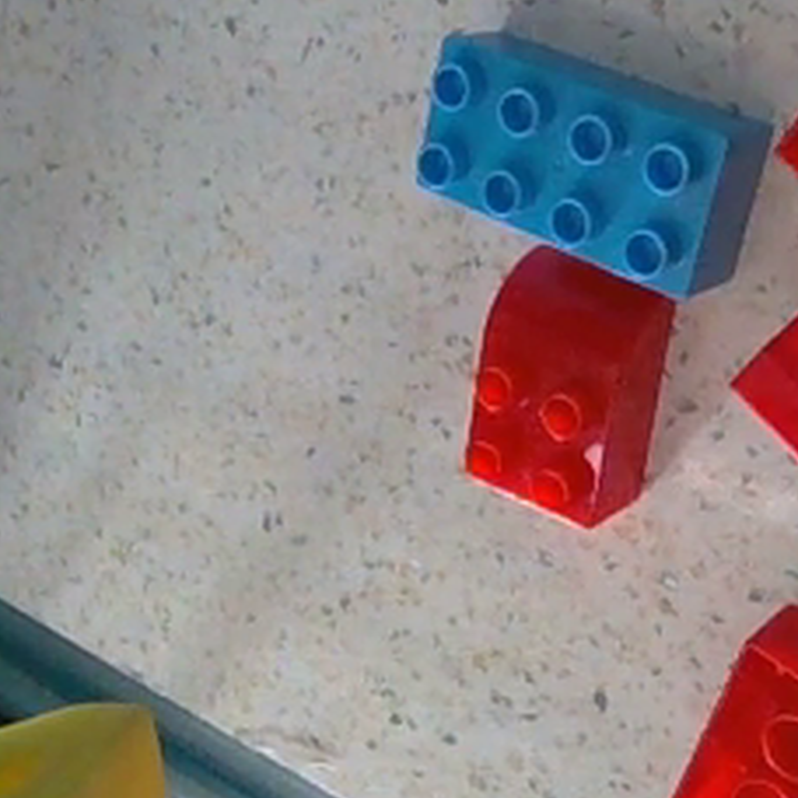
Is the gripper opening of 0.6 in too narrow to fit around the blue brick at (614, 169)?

yes

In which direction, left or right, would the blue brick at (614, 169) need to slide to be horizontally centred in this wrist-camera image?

left

